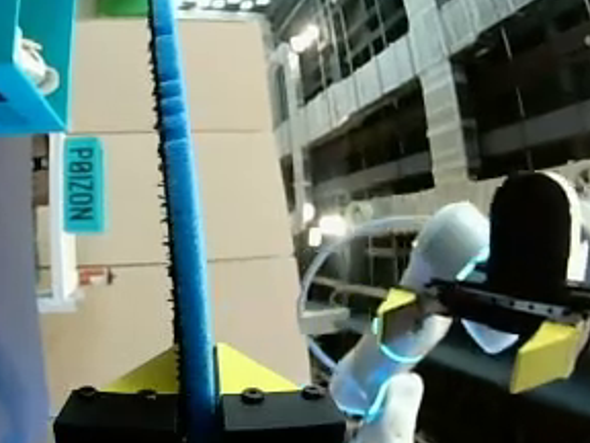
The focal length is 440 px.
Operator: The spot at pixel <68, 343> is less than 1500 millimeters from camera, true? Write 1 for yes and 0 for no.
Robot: 0
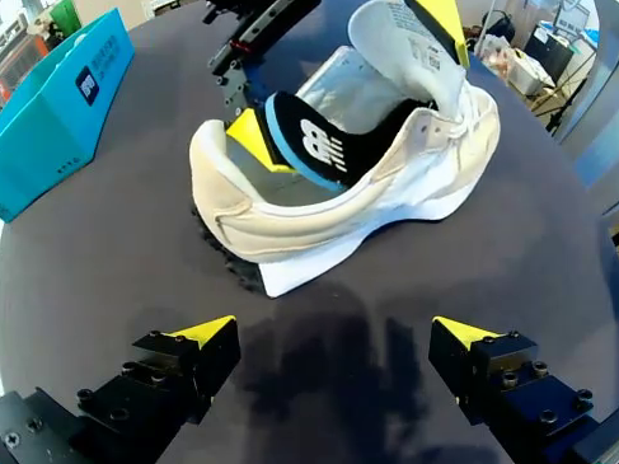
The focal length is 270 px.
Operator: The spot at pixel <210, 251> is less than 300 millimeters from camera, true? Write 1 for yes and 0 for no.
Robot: 1
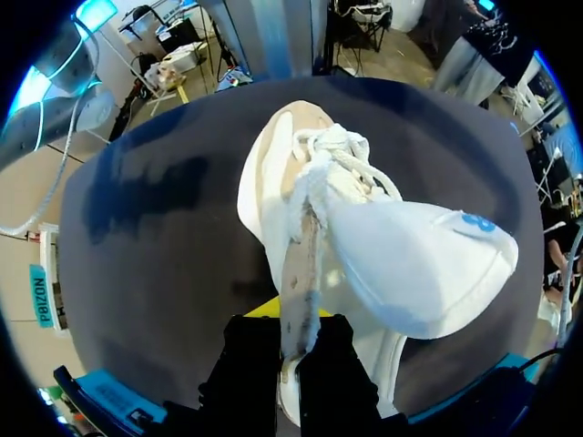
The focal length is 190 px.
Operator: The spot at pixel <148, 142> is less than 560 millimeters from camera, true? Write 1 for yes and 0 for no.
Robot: 1
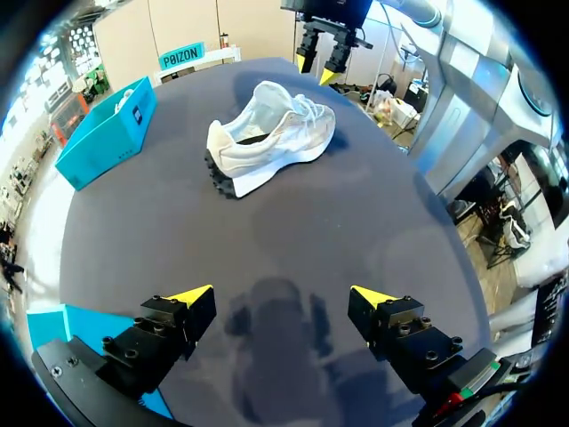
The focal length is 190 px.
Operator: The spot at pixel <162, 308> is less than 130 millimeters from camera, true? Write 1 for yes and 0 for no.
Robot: 1
